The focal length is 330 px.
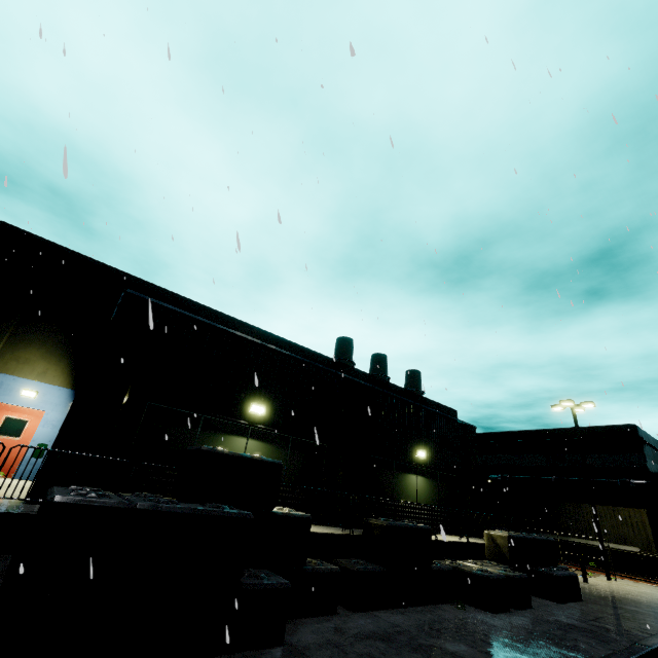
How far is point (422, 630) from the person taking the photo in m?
6.90

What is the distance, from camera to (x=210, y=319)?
17.9 m

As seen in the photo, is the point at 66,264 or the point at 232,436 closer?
the point at 232,436

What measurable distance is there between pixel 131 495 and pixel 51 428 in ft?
34.2

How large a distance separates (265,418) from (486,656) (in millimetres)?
7275

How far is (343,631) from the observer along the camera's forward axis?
6293mm

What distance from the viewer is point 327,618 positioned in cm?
686

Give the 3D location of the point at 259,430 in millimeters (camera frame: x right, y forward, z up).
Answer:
(-2169, 10281, -3165)

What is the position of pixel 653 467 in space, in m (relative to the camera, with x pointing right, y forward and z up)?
(28.62, 29.03, -12.20)

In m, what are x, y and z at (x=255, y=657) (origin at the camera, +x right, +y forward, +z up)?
(-1.10, 4.90, -4.89)

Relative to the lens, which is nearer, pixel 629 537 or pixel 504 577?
pixel 504 577

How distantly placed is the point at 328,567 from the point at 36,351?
14227 mm

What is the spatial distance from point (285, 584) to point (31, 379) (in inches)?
538

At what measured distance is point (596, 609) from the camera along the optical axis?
36.2 feet

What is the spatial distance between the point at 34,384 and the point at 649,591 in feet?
98.2

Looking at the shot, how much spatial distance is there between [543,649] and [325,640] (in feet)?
15.5

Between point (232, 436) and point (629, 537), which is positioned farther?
point (629, 537)

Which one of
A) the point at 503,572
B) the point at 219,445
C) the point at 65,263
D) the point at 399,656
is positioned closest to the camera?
the point at 399,656

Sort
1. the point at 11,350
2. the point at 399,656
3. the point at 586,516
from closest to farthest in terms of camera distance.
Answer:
the point at 399,656, the point at 11,350, the point at 586,516

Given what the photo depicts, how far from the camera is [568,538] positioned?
994 inches

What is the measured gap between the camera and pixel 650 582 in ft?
61.1

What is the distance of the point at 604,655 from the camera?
270 inches

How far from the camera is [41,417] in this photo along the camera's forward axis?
13.2 m
